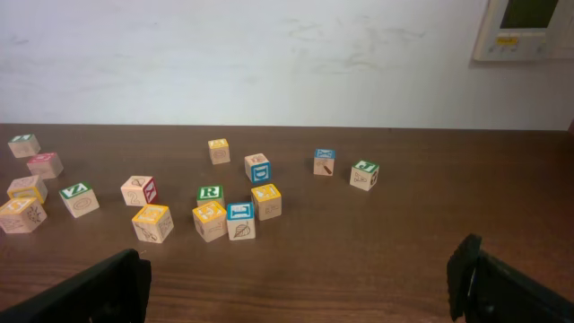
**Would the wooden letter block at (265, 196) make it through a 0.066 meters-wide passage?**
Yes.

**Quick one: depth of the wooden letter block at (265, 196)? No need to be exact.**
36 centimeters.

